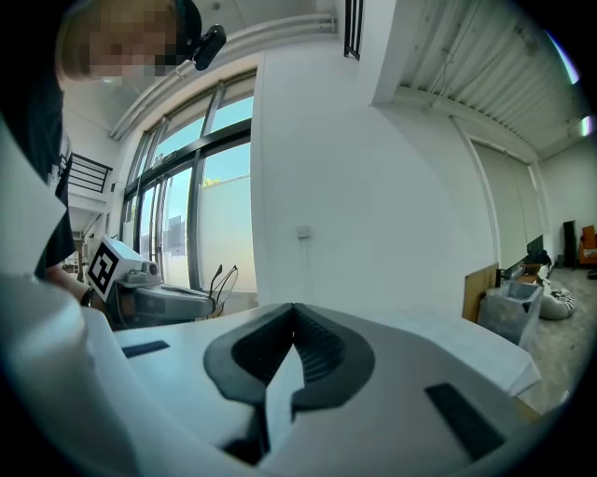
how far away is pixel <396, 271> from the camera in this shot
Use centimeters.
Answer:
About 82.7 cm
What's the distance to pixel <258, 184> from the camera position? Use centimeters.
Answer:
About 102.9 cm
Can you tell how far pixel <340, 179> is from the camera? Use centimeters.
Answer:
About 94.9 cm
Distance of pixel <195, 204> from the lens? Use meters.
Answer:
About 1.477 m
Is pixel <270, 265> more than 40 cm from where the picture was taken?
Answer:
Yes
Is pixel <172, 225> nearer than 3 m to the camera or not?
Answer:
Yes
